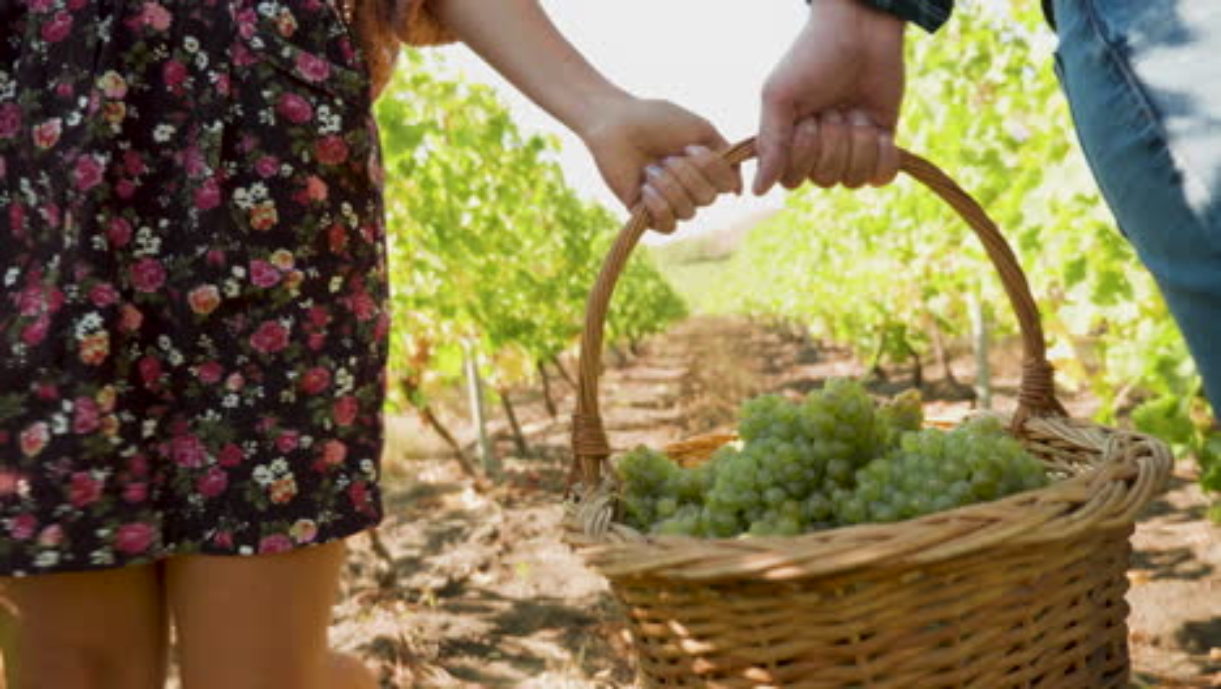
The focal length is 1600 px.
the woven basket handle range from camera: 1.19 m
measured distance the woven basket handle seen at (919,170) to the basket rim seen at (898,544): 0.34 m
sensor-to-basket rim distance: 0.96 m
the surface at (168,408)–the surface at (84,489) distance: 0.08 m
